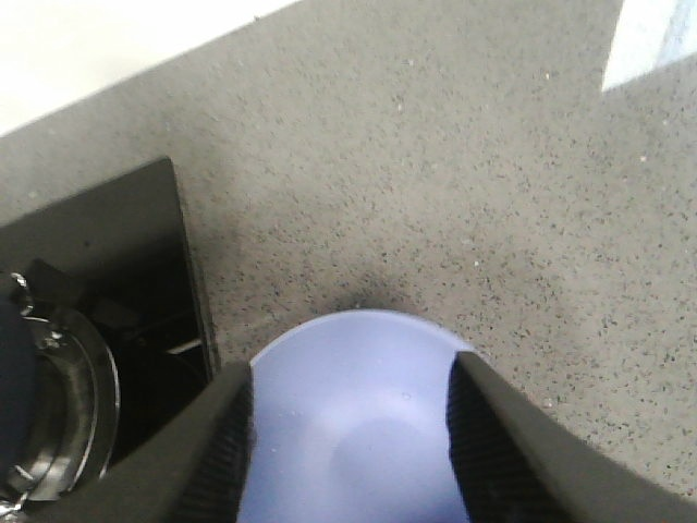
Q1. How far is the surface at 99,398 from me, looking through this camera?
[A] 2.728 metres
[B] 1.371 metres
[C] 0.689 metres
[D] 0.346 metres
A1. [D]

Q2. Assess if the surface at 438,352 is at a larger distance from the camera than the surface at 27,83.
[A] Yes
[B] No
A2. [B]

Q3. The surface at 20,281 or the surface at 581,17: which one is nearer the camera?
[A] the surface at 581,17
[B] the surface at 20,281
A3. [B]

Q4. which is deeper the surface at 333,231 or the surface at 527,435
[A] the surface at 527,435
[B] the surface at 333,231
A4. [B]

